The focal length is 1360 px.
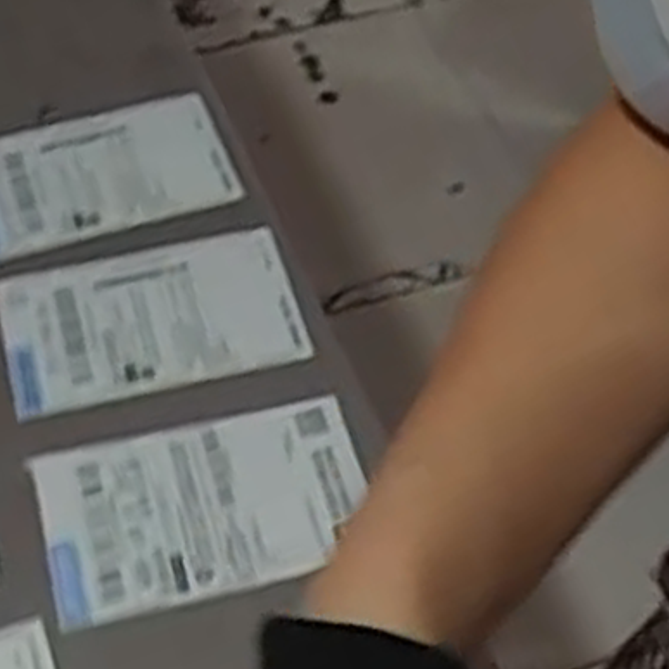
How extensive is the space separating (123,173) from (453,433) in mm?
347

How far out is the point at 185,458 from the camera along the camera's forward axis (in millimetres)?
562

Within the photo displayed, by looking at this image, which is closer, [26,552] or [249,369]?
[26,552]

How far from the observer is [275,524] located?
548 millimetres

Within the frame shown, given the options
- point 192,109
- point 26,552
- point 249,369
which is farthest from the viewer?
point 192,109

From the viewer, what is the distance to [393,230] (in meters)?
1.74

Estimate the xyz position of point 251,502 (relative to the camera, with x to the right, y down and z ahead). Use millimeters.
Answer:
(-34, 68, 553)

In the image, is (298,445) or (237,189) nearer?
(298,445)

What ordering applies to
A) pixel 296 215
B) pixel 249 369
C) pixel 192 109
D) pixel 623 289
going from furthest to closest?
pixel 296 215 → pixel 192 109 → pixel 249 369 → pixel 623 289

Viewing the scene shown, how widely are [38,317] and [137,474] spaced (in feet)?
0.30

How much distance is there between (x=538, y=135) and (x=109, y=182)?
4.196 feet

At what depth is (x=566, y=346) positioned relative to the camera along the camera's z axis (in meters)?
0.36

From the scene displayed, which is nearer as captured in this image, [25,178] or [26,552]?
[26,552]

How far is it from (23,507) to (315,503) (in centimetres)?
11.9

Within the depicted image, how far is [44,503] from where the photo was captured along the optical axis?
1.795 ft

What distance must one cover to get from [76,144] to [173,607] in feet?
0.82

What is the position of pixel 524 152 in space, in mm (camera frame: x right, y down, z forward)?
(255, -245, 1843)

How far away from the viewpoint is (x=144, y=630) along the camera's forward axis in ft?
1.72

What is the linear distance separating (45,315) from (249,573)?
0.15 metres

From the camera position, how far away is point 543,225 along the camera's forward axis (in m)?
0.39

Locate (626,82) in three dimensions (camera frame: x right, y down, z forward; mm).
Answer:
(79, -69, 374)

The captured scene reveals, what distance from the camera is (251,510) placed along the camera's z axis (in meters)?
0.55

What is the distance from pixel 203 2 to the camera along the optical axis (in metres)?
1.88
